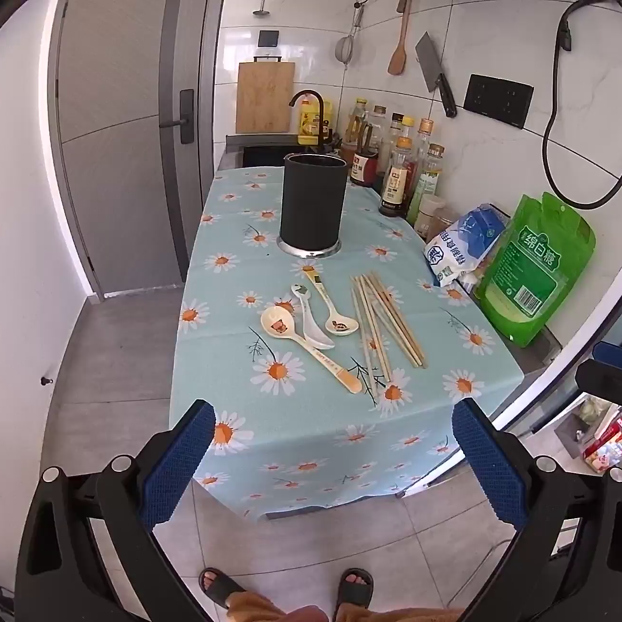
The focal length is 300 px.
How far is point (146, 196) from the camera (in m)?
1.212
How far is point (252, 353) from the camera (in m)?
0.345
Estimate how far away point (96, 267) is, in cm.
134.9
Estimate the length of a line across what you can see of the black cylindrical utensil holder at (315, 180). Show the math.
Actual span ≈ 10.0 cm
Edges: (282, 203), (342, 208)
Span in pixels = √((342 − 282)² + (208 − 203)²) = 60 px
